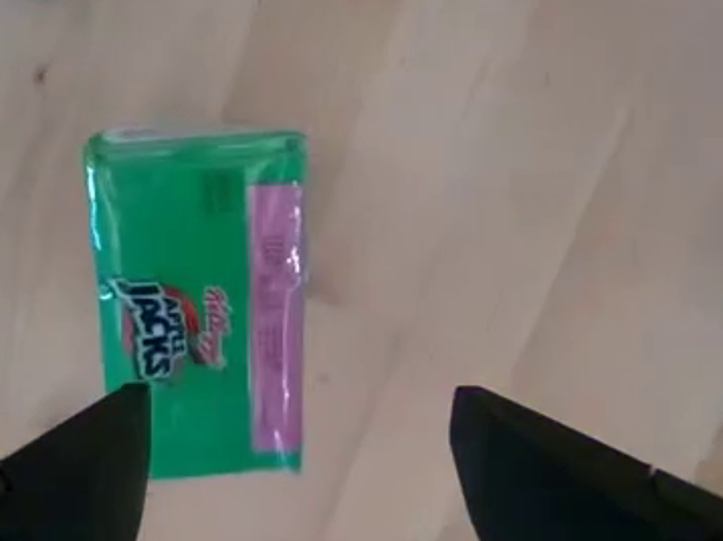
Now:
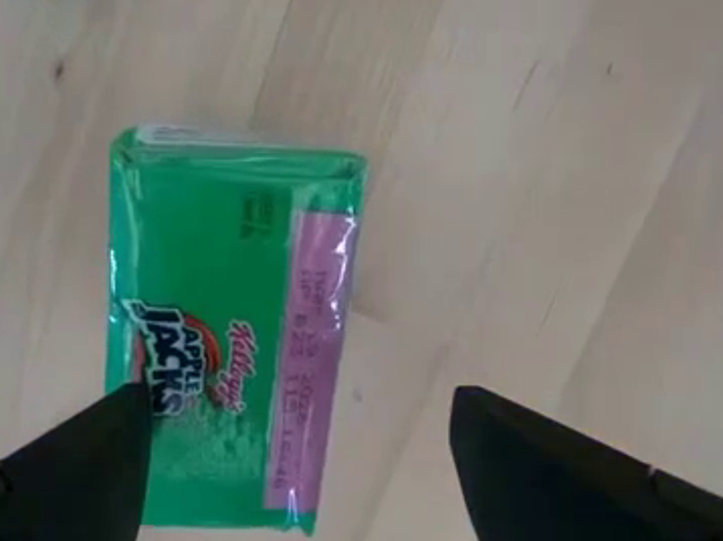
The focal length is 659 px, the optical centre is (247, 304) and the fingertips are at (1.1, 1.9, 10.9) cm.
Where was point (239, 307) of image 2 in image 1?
[210, 274]
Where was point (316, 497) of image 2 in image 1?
[299, 438]
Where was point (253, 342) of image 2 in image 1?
[226, 303]
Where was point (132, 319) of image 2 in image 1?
[119, 296]
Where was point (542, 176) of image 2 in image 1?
[489, 171]
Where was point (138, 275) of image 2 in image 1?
[120, 256]
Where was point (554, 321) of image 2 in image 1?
[504, 306]
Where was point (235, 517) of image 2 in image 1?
[226, 463]
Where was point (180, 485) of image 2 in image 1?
[173, 439]
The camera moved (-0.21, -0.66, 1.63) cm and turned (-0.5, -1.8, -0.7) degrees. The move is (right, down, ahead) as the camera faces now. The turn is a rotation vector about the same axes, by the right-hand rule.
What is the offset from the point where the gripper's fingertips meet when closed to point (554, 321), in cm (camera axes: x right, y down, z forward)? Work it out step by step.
Same point in image 1: (504, 306)
Lens distortion: small
With the camera's turn undone = (504, 306) rotated by (0.5, 1.8, 0.7) degrees = (528, 304)
Shift in x = 528 − 554 = -26 px
Pixels from centre = 528 − 247 = 281 px
Depth = (focal length × move right − pixels from centre × move ahead) ÷ shift = (659 × (-0.21) − 281 × 1.63) ÷ (-26) = (-138.39 − 458.03) ÷ (-26) = -596.42 ÷ (-26) = 22.9 cm
Right of the camera = (x − centre x) × depth ÷ focal length = (554 − 247) × 22.9 ÷ 659 = 10.7 cm
Down from the camera = (y − centre y) × depth ÷ focal length = (321 − 304) × 22.9 ÷ 659 = 0.6 cm
Offset = (right, down, depth) − fingertips = (10.7, 0.6, 22.9) − (1.1, 1.9, 10.9) = (9.6, -1.3, 12.0) cm
If I closed now, would that point be between the fingertips? no
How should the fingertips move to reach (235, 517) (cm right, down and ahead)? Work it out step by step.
Same point in image 1: (226, 463)
Lens distortion: small
With the camera's turn undone = (226, 463) rotated by (0.5, 1.8, 0.7) degrees = (245, 457)
Shift in y = 457 − 517 = -60 px
Pixels from centre = 457 − 304 = 153 px
Depth = (focal length × move down − pixels from centre × move ahead) ÷ shift = (659 × (-0.66) − 153 × 1.63) ÷ (-60) = (-434.94 − 249.39) ÷ (-60) = -684.33 ÷ (-60) = 11.4 cm
Right of the camera = (x − centre x) × depth ÷ focal length = (235 − 247) × 11.4 ÷ 659 = -0.2 cm
Down from the camera = (y − centre y) × depth ÷ focal length = (517 − 304) × 11.4 ÷ 659 = 3.7 cm
Offset = (right, down, depth) − fingertips = (-0.2, 3.7, 11.4) − (1.1, 1.9, 10.9) = (-1.3, 1.8, 0.5) cm
If I closed now, would that point be between the fingertips? no
